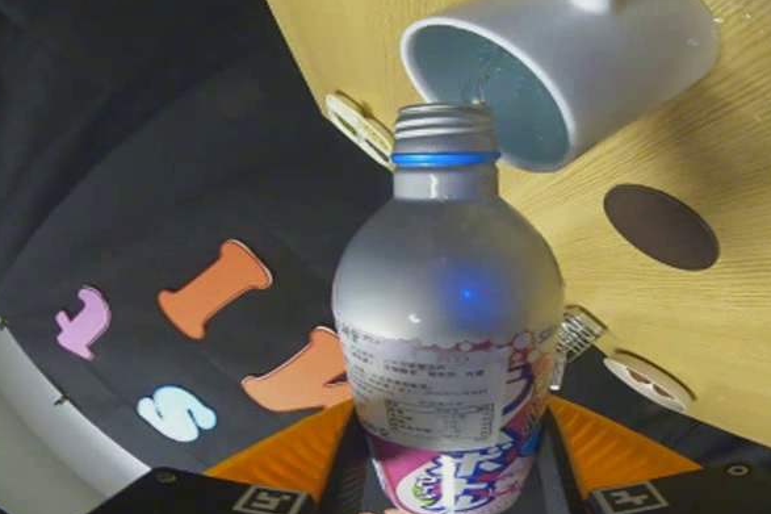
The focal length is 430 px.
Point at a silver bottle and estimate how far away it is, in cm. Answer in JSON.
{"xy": [447, 280], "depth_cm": 9.1}
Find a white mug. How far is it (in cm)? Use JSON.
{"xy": [587, 41], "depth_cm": 8.6}
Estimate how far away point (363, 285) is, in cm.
9.7
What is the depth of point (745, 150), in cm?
12.8
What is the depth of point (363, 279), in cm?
9.8
